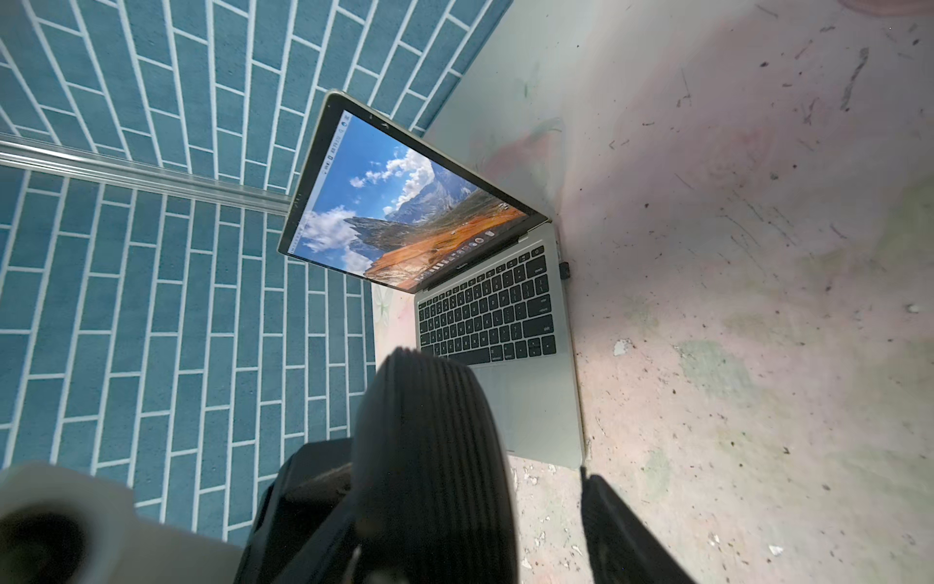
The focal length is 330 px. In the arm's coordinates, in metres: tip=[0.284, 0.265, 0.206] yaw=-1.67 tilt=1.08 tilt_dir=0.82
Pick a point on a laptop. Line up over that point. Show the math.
Laptop: pixel (397, 217)
Where the gripper would land: (734, 411)
Error right in the picture ≈ -0.229 m
Error up in the picture ≈ 0.154 m
Picture right, in the arm's axes = (cos(yaw), sin(yaw)) = (cos(-1.67), sin(-1.67)) = (-0.099, -0.995)
Picture up, in the arm's axes = (-sin(yaw), cos(yaw)) = (0.995, -0.099)
Move = error right · picture right + error up · picture up = -0.229 · (-0.099, -0.995) + 0.154 · (0.995, -0.099) = (0.176, 0.213) m
Goal = tip + move = (0.284, 0.265) + (0.176, 0.213) = (0.460, 0.478) m
Distance to move = √(0.176² + 0.213²) = 0.276 m
Lined up before the move (within 0.02 m)? 0.276 ≥ 0.02, so no
